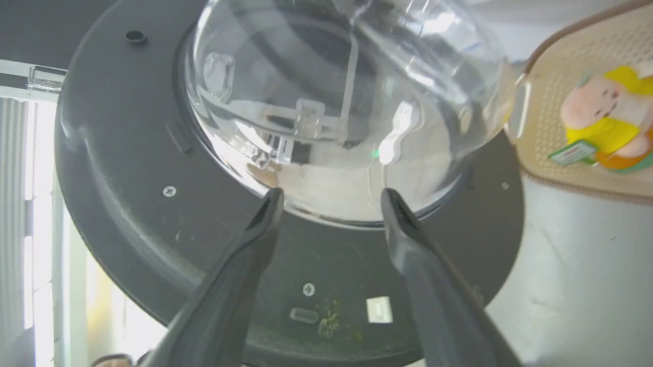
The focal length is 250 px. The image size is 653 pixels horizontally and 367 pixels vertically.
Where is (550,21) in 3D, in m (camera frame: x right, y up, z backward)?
(0.351, 0.247, -0.369)

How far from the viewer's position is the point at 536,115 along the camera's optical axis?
41.1cm

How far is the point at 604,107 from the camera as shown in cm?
30.8

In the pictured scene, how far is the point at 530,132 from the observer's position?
411mm

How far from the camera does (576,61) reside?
39.0cm

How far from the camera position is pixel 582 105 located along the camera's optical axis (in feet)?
1.048

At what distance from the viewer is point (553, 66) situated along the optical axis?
15.67 inches

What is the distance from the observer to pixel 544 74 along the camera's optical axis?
0.403 meters

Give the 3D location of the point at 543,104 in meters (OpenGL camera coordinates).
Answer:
(0.368, 0.129, -0.409)

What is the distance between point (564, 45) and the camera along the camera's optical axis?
373 mm

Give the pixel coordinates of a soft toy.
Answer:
(607, 127)
